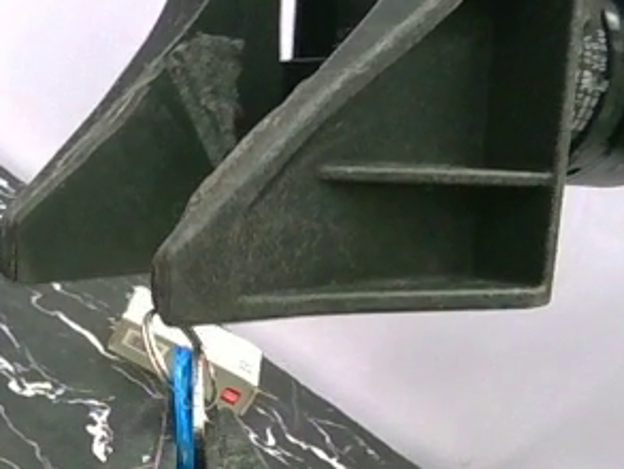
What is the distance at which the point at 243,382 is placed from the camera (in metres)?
0.62

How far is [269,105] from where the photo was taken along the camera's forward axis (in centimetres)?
20.5

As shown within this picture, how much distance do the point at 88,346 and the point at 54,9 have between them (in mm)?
356

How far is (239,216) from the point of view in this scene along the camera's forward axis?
0.14 meters

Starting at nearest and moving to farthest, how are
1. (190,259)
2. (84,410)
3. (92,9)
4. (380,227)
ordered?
(190,259), (380,227), (84,410), (92,9)

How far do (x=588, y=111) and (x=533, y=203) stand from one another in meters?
0.06

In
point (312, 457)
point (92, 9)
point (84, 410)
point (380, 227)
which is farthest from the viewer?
point (92, 9)

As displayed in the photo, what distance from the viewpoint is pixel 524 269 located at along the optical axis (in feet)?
0.56

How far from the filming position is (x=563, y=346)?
0.73 meters

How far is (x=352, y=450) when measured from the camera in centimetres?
68.3

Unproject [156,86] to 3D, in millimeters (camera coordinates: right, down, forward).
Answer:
(-33, -31, 176)

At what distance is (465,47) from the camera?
0.17 meters

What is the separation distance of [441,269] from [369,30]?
0.05 m

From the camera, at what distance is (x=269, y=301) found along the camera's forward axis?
14.7 cm

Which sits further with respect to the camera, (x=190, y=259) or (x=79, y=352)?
(x=79, y=352)

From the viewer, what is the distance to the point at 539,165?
17.0 centimetres

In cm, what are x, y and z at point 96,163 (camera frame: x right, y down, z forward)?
(-4.3, -1.4, 16.6)

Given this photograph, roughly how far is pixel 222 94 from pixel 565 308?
1.928ft

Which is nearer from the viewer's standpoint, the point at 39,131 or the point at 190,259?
the point at 190,259

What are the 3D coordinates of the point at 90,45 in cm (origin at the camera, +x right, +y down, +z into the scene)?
(-20.8, -17.6, 78.1)

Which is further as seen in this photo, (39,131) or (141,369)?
(39,131)

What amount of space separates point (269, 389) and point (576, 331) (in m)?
0.26

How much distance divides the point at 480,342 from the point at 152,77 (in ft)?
2.01
